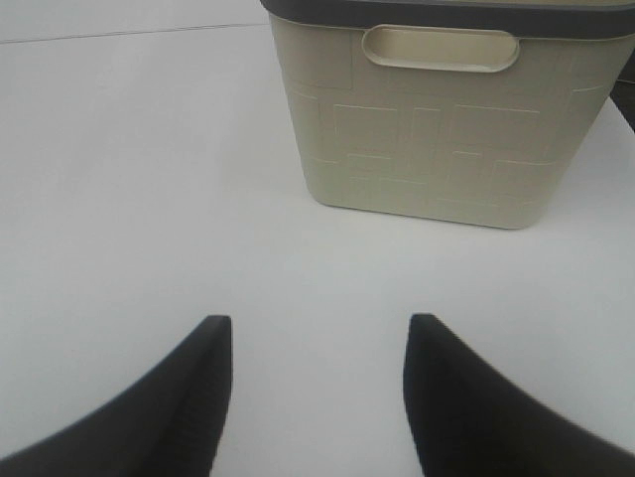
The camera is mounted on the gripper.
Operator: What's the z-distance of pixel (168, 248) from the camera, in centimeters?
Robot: 45.8cm
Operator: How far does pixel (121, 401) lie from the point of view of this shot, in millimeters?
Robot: 80mm
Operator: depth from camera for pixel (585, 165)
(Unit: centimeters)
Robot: 49.3cm
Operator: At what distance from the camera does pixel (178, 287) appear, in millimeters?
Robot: 428mm
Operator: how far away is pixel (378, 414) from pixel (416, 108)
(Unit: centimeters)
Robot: 21.4cm
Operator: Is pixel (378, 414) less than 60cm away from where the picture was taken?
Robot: yes
